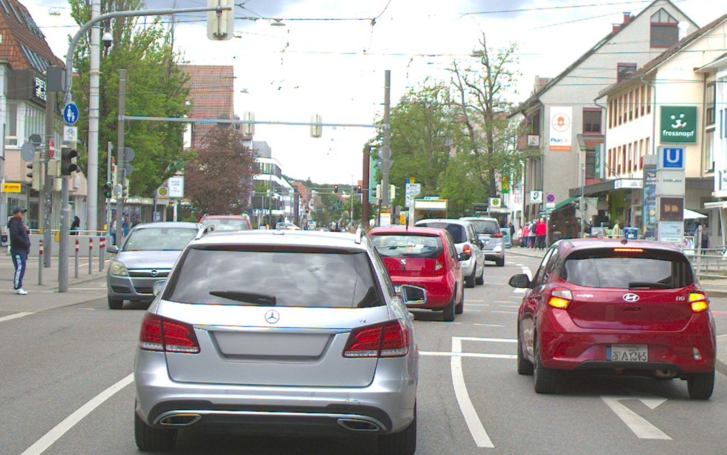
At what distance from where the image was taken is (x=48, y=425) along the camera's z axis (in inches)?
563

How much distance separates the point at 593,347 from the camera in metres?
17.5

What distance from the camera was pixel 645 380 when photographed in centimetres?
1768

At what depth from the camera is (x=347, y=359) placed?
11406mm

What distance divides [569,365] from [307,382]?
6.62m

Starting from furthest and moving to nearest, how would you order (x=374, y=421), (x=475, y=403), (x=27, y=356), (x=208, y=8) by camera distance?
(x=208, y=8) → (x=27, y=356) → (x=475, y=403) → (x=374, y=421)

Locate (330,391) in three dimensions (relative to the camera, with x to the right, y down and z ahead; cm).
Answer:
(-19, 96, 1138)

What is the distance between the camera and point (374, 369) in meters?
11.4

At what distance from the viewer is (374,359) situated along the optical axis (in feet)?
37.6

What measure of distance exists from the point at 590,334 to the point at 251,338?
6.71 m

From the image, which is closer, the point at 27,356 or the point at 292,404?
the point at 292,404

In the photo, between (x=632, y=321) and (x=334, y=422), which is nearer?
(x=334, y=422)

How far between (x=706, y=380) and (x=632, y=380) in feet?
2.60

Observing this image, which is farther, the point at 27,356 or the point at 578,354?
the point at 27,356

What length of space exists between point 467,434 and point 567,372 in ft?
11.5

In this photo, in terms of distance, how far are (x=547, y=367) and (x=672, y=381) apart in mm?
2726

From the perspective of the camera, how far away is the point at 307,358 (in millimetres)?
11442

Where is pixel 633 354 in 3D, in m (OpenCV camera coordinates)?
(2.46, 1.15, 17.62)

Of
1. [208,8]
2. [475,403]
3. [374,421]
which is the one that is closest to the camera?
[374,421]

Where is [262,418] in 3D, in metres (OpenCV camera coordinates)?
(-0.59, 1.11, 11.29)

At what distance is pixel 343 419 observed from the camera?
447 inches

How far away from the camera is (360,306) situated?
11.5 meters

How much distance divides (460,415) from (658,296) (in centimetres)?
275
